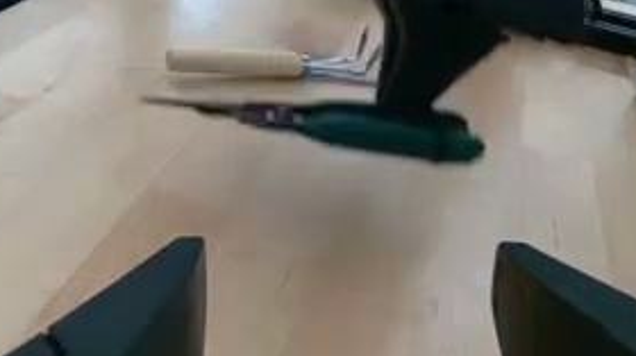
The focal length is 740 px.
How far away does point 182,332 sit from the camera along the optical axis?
0.089 m

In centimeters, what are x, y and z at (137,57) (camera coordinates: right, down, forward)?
(-12.2, -8.1, 49.0)

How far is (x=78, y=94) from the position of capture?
43.4 centimetres

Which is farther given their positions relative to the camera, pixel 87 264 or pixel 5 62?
pixel 5 62

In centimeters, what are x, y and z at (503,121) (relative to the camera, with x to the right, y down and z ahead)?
(12.8, -4.0, 51.5)

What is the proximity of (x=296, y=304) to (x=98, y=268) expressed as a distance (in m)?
0.086

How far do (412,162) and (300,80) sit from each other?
0.110 m

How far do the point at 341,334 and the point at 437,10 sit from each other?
0.475 ft

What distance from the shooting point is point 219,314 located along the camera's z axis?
12.01 inches

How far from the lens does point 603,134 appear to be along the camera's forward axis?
0.529 m

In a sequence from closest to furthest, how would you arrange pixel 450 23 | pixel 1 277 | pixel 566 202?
pixel 1 277 < pixel 450 23 < pixel 566 202

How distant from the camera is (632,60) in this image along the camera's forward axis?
675 mm

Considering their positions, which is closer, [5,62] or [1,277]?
[1,277]

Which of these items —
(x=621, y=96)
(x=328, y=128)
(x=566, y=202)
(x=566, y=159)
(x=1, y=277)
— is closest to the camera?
(x=1, y=277)

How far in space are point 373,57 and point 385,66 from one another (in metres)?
0.218

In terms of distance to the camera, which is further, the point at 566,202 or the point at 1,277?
the point at 566,202

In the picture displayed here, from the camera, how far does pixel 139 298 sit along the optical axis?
0.084m

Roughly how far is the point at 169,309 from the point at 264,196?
11.78 inches

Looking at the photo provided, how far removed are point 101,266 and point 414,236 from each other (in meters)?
0.156

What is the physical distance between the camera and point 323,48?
0.561 meters

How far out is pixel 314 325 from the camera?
31.1cm

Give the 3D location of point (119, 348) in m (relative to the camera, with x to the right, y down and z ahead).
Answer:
(-0.019, 0.017, 0.072)

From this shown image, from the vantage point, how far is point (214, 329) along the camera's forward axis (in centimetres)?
29.7
